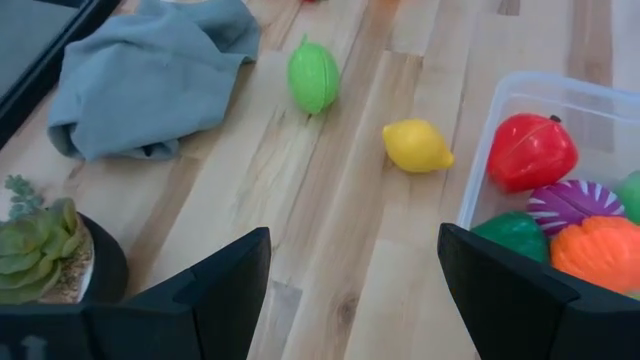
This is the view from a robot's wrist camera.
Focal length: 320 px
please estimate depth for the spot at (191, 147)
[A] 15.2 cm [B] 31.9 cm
[B] 31.9 cm
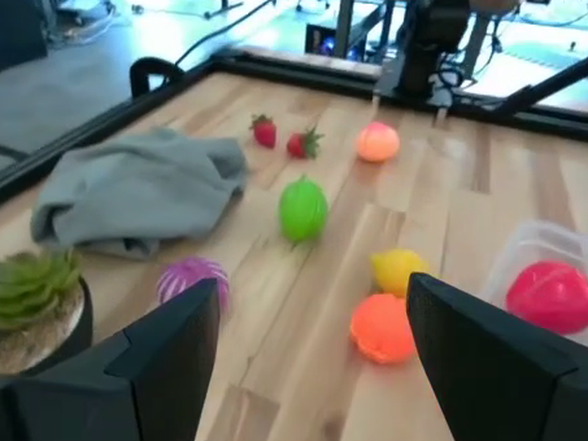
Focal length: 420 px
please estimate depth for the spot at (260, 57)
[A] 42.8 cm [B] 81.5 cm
[B] 81.5 cm
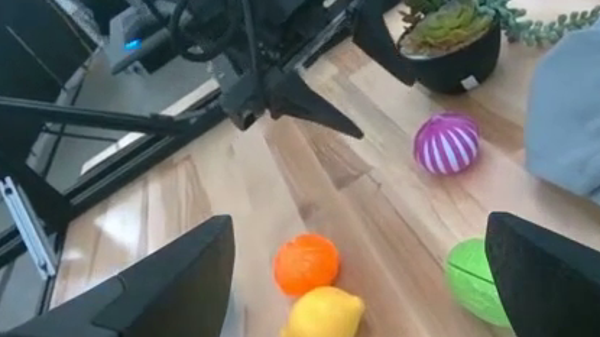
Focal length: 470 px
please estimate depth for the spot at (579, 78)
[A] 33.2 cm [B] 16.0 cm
[A] 33.2 cm
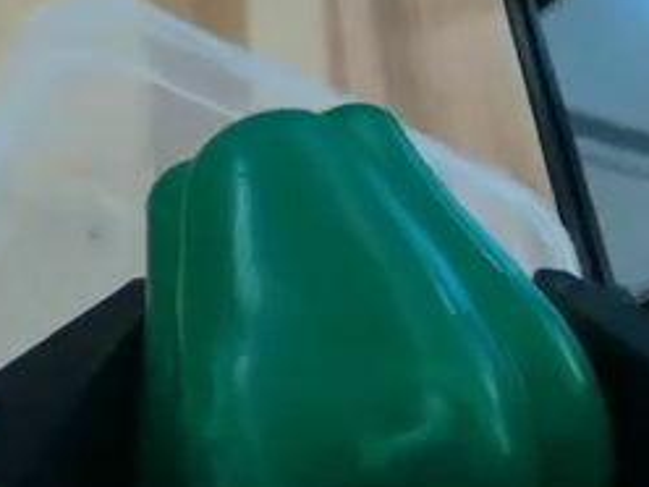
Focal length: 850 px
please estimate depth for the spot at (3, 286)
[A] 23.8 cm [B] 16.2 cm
[A] 23.8 cm
